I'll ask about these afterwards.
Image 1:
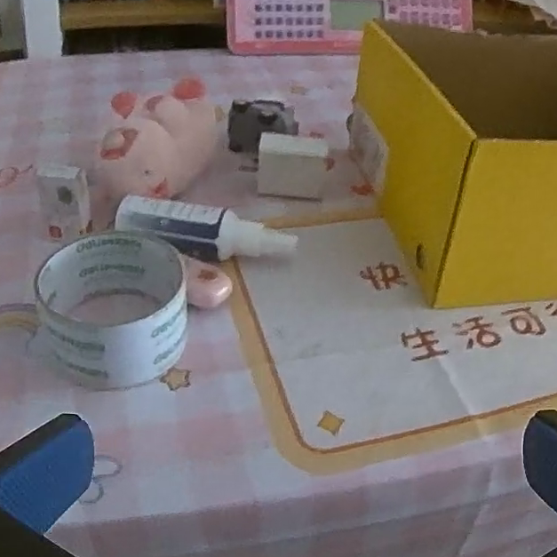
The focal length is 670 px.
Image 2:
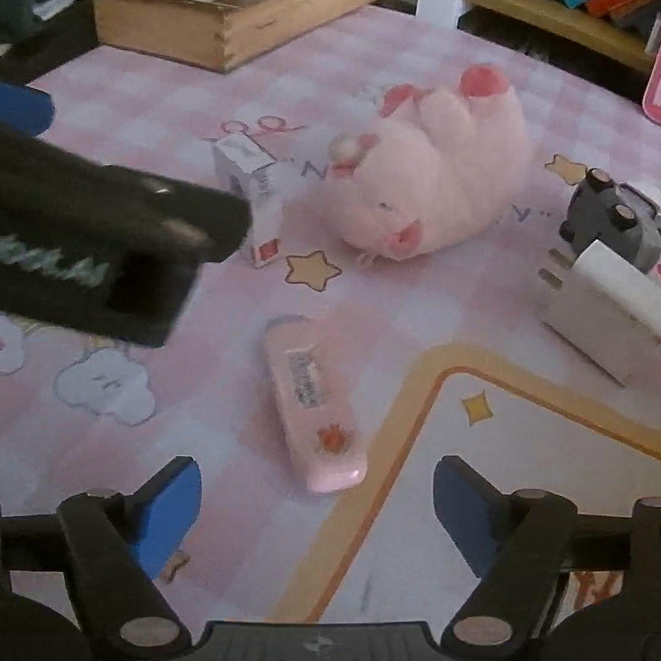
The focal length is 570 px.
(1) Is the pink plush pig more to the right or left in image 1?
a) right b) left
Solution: b)
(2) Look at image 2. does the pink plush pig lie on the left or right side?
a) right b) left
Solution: a)
